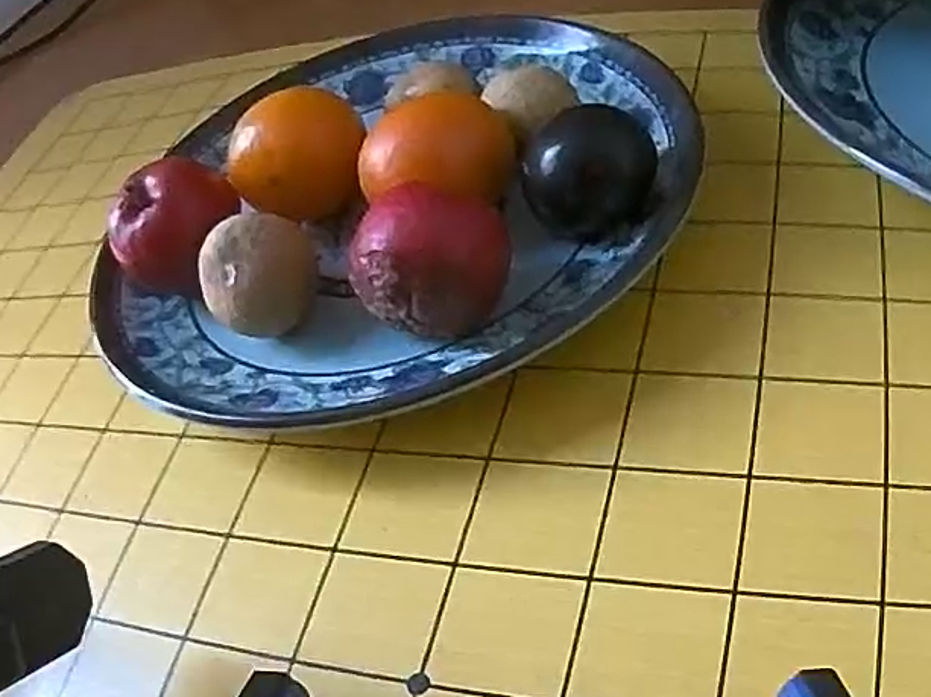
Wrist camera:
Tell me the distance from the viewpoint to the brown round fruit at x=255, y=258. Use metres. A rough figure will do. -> 0.18 m
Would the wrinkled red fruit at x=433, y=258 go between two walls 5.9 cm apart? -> yep
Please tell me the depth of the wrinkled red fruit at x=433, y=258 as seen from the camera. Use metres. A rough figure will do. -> 0.17 m
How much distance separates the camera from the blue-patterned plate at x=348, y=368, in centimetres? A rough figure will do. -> 19 cm
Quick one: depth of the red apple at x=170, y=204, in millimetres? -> 189 mm
